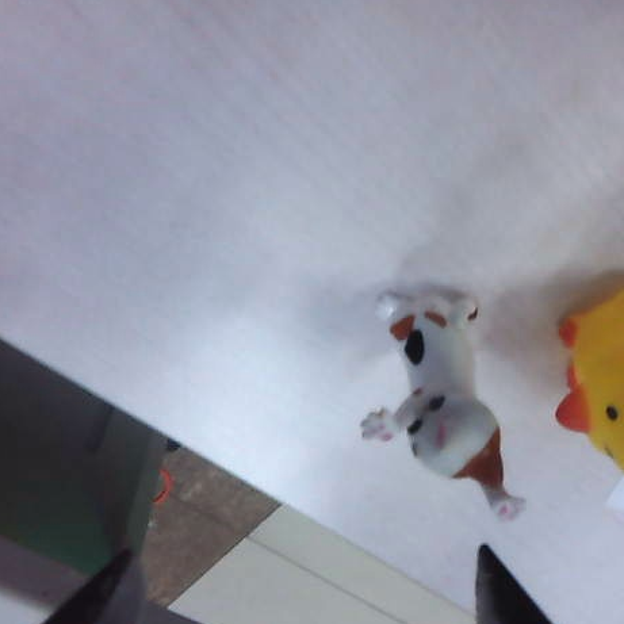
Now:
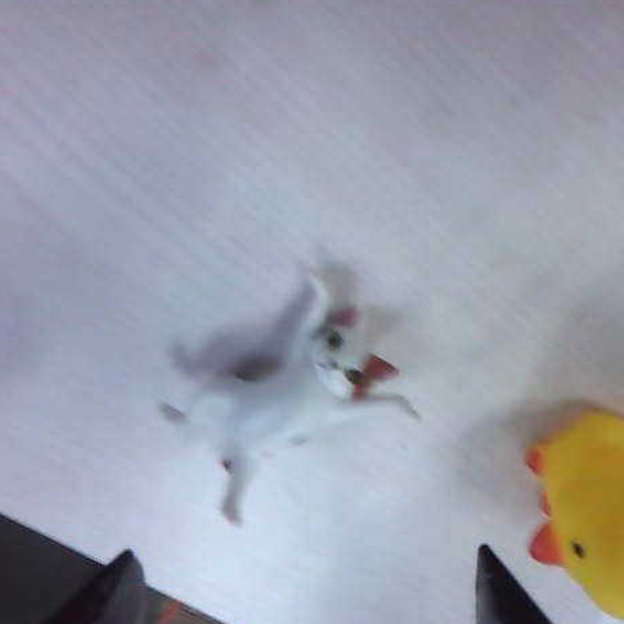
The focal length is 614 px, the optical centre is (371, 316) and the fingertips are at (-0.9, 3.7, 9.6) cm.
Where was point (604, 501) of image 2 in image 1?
out of view
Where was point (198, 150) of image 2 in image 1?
out of view
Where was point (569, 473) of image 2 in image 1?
[604, 342]
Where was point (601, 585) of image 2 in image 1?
out of view
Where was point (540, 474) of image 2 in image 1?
[572, 344]
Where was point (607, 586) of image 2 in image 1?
out of view
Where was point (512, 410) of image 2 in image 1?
[552, 276]
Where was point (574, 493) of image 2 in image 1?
[609, 361]
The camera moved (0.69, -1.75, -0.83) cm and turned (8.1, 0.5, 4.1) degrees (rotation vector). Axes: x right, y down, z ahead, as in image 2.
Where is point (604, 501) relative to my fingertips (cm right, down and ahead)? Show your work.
Match in image 1: out of view, so can't triangulate
Depth ≈ 15.1 cm
Right of the camera = (x - centre x) × depth / focal length = (604 - 371) × 15.1 / 614 = 5.7 cm
Down from the camera = (y - centre y) × depth / focal length = (501 - 316) × 15.1 / 614 = 4.5 cm
From the fingertips = (right, down, depth) - fingertips = (5.7, 4.5, 15.1) - (-0.9, 3.7, 9.6) = (6.6, 0.8, 5.5) cm
Would the fingertips close on that exact spot? no
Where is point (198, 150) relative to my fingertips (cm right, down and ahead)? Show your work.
Match in image 1: out of view, so can't triangulate
Depth ≈ 14.4 cm
Right of the camera = (x - centre x) × depth / focal length = (198 - 371) × 14.4 / 614 = -4.1 cm
Down from the camera = (y - centre y) × depth / focal length = (150 - 316) × 14.4 / 614 = -3.9 cm
From the fingertips = (right, down, depth) - fingertips = (-4.1, -3.9, 14.4) - (-0.9, 3.7, 9.6) = (-3.2, -7.6, 4.8) cm
Would the fingertips close on that exact spot? no
